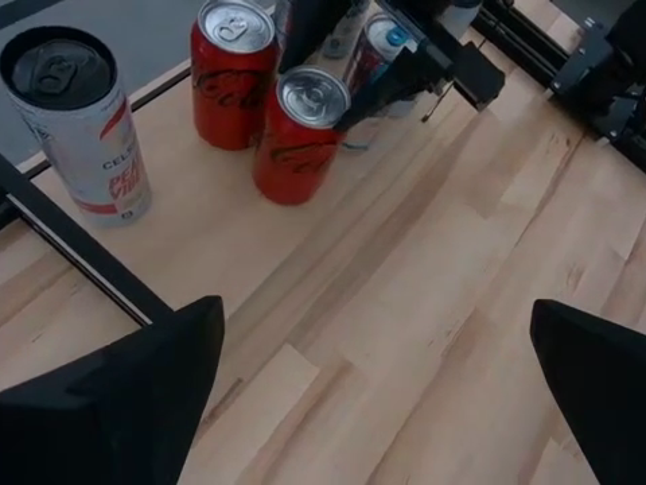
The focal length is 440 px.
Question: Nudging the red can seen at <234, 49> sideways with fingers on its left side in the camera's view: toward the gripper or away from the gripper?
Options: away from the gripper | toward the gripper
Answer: toward the gripper

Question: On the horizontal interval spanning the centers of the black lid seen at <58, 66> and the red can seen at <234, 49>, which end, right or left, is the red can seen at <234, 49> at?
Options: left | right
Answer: right

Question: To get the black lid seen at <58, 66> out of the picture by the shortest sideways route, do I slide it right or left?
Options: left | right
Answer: left

